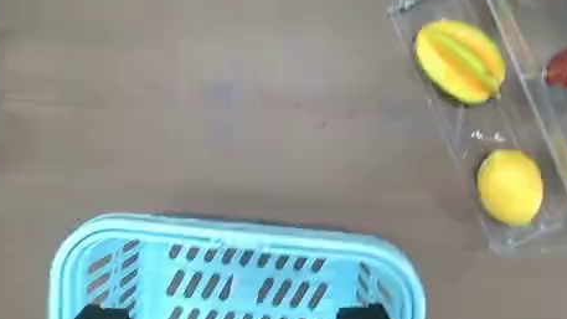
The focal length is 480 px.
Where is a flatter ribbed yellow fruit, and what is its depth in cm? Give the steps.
Pixel: (459, 58)
Endpoints: (427, 25), (497, 95)
Apparent span = √((497 − 427)² + (95 − 25)²) = 99 px
Physical span ≈ 10.7 cm
Distance from the camera = focal length × physical span ÷ apparent span = 480 × 10.7 ÷ 99 = 51.9 cm
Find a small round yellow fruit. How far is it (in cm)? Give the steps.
Pixel: (509, 176)
Endpoints: (509, 150), (509, 224)
Apparent span = 224 − 150 = 74 px
Physical span ≈ 8.1 cm
Distance from the camera = focal length × physical span ÷ apparent span = 480 × 8.1 ÷ 74 = 52.5 cm
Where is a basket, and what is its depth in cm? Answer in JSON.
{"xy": [233, 304], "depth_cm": 59.3}
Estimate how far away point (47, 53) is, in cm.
57.6
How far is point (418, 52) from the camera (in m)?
0.514
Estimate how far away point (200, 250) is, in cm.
58.8
